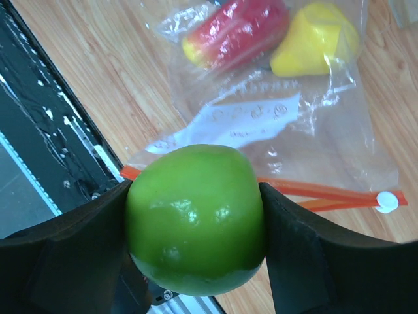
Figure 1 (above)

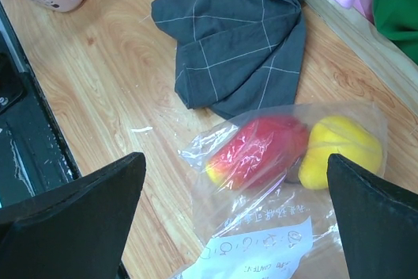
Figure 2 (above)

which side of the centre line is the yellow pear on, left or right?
Right.

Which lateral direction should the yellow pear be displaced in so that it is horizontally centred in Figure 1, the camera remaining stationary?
Left.

